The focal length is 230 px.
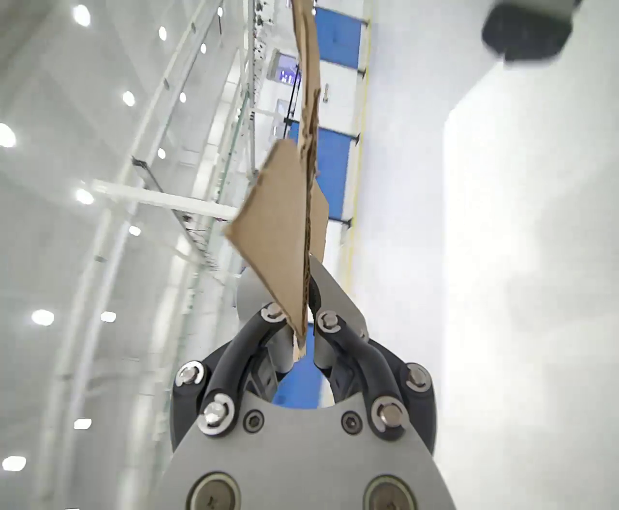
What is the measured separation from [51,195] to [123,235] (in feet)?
3.209

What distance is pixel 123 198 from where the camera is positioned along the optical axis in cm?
312.9

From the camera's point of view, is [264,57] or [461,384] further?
[264,57]

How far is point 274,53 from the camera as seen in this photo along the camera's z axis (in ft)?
18.515

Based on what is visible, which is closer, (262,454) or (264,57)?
(262,454)

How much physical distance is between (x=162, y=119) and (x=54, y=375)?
4321 millimetres

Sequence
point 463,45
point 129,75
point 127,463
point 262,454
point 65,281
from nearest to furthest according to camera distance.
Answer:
point 262,454
point 463,45
point 65,281
point 129,75
point 127,463

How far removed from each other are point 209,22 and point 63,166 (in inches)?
174.78

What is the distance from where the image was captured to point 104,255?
3254 millimetres

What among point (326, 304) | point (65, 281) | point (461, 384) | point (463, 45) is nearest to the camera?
point (326, 304)

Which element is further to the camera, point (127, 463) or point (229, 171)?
point (229, 171)

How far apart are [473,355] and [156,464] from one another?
6.444 meters

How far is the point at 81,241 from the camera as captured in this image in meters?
3.012

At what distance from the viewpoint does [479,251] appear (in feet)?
1.345

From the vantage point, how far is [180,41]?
4.214 meters

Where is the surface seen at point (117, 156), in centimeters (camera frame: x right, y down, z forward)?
(-286.6, -163.0, 345.1)

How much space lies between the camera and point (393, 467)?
5.1cm

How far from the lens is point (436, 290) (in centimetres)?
142.9

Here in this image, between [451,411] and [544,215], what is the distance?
1.175ft

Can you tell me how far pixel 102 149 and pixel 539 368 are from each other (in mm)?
4642

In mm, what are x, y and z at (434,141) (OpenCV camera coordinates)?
(994, -889, 1668)

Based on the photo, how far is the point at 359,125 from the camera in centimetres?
346.8

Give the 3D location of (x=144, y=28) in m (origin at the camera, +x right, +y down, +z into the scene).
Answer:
(-2.633, -3.910, 3.502)
